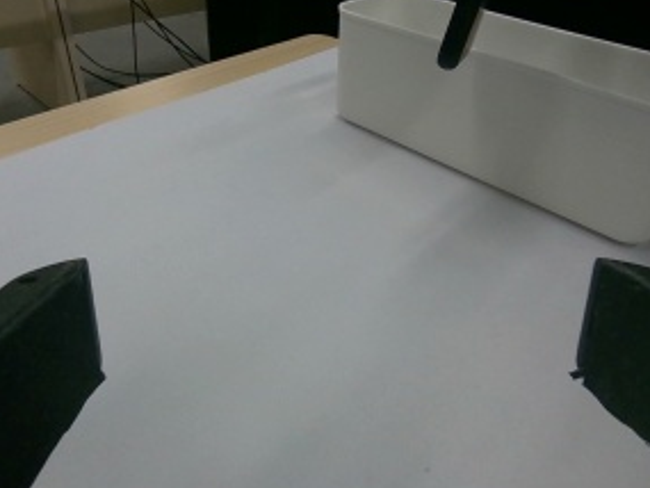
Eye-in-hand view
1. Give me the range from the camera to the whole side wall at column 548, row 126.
around 32.9 centimeters
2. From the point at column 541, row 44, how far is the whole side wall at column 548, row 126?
around 11.4 centimeters
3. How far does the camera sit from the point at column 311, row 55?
around 58.9 centimeters
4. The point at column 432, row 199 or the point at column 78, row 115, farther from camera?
the point at column 78, row 115
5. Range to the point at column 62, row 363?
around 7.4 centimeters
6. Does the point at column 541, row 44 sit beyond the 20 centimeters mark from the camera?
yes
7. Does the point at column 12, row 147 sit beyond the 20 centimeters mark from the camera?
yes
